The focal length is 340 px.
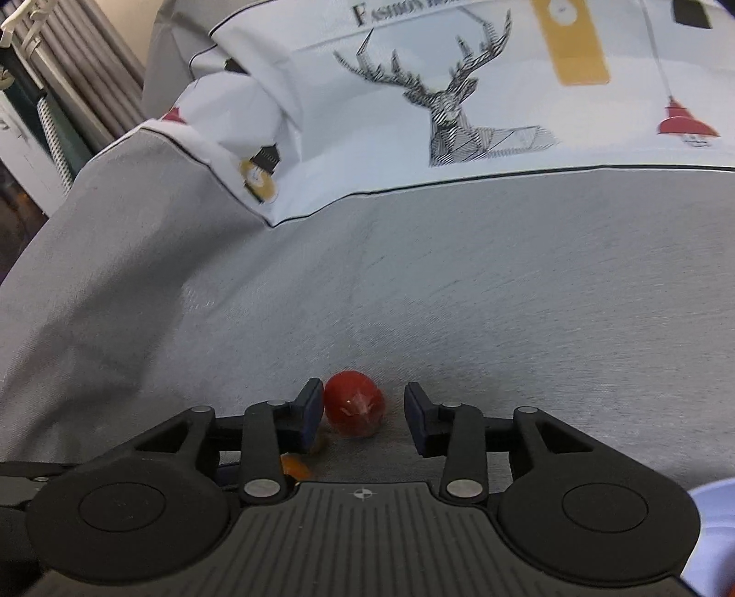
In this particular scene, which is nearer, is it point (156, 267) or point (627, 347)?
point (627, 347)

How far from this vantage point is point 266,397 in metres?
0.21

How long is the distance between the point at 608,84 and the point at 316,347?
365mm

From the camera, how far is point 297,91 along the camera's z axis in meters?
0.33

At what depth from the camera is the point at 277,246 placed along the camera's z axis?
1.006 feet

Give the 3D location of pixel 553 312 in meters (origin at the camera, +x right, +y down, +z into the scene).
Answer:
(0.102, 0.002, 0.165)

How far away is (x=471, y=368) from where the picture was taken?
0.554 feet

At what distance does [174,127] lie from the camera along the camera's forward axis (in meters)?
0.25

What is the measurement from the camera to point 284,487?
0.06 metres

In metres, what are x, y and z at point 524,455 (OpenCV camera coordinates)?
(0.038, 0.035, 0.069)

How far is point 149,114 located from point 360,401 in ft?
2.06

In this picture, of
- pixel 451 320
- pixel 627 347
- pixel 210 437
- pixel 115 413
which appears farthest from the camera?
pixel 115 413

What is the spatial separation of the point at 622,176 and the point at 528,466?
244mm

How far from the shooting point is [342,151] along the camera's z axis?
14.06 inches

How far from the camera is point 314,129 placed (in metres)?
0.36

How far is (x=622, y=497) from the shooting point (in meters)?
0.04

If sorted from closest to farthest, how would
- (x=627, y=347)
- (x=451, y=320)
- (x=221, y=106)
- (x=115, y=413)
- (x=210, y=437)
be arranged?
(x=210, y=437) < (x=627, y=347) < (x=451, y=320) < (x=115, y=413) < (x=221, y=106)

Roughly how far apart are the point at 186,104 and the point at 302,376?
309 mm

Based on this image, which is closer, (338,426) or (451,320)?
(338,426)

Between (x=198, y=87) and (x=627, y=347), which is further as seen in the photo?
(x=198, y=87)

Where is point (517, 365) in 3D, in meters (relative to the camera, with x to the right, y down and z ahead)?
(0.077, 0.029, 0.158)

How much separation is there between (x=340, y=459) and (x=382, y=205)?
0.657ft

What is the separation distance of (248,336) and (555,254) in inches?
8.72
